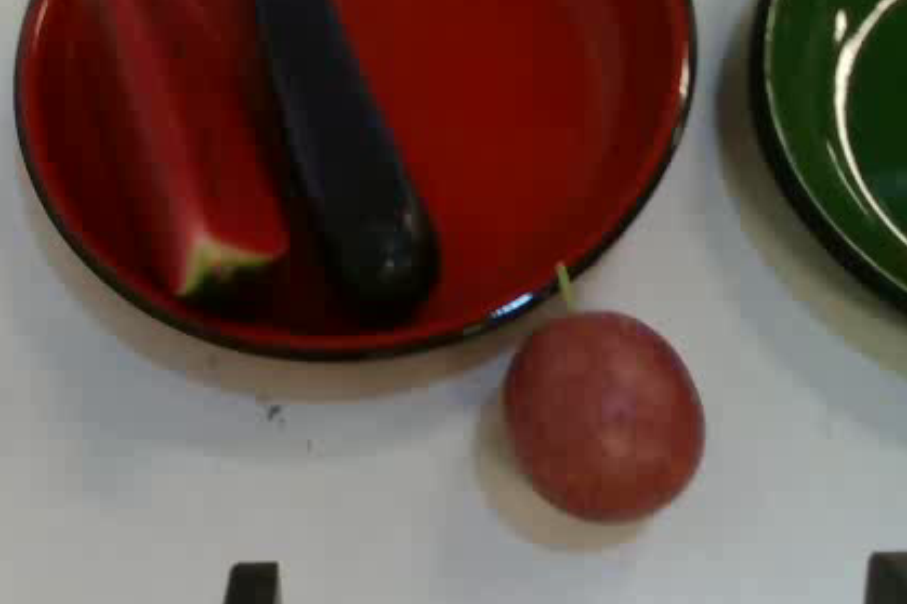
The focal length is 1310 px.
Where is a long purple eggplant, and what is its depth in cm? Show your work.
Pixel: (371, 217)
Opposite edges: (278, 101), (362, 72)
Apparent size = sqrt((362 - 278)^2 + (101 - 72)^2) = 89 px
Physical size ≈ 3.1 cm
Depth = focal length * physical size / apparent size = 1310 * 3.1 / 89 = 45.6 cm
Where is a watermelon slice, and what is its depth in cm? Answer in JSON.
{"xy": [206, 213], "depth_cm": 40.2}
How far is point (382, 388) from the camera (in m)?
0.46
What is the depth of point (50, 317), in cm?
48.7
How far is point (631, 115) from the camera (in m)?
0.47
